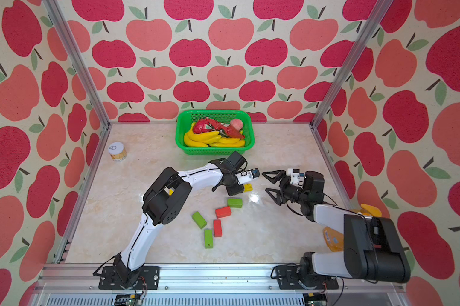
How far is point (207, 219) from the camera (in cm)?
88.5
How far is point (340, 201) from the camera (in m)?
0.946
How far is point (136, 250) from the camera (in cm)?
61.8
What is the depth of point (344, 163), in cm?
101.8
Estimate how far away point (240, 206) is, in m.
0.914
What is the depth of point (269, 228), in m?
0.874
